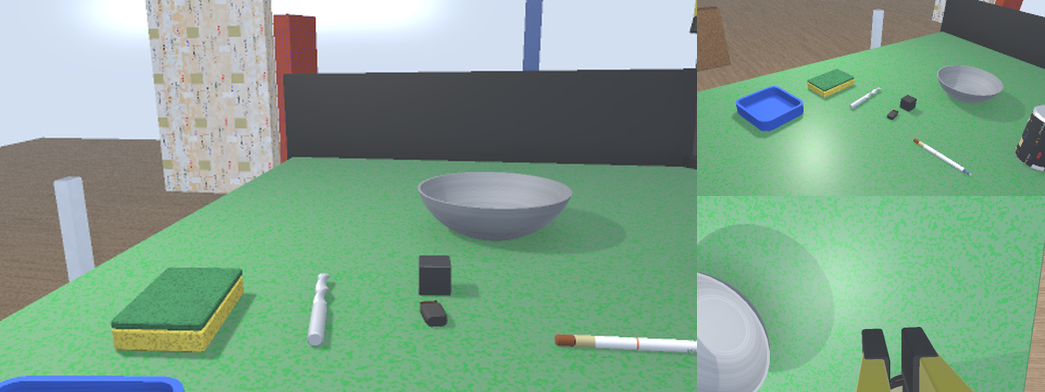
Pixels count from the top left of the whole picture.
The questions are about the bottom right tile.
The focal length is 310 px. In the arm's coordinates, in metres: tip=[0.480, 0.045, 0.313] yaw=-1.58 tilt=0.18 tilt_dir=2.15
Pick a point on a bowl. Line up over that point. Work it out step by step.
Bowl: at (698, 337)
Spot straight below the gripper: (898, 243)
Offset right in the image ≈ -0.253 m
Offset up in the image ≈ -0.118 m
Image right, in the arm's axes = (cos(yaw), sin(yaw)) = (cos(-1.58), sin(-1.58)) = (-0.009, -1.000)
Image up, in the arm's axes = (-sin(yaw), cos(yaw)) = (1.000, -0.009)
Move = offset right × image right + offset up × image up = -0.253 × (-0.009, -1.000) + (-0.118) × (1.000, -0.009) = (-0.116, 0.254) m
Goal = tip + move = (0.480, 0.045) + (-0.116, 0.254) = (0.364, 0.299) m
Distance to move = √((-0.116)² + 0.254²) = 0.279 m
Lined up already (within 0.02 m)? 0.279 ≥ 0.02, so no
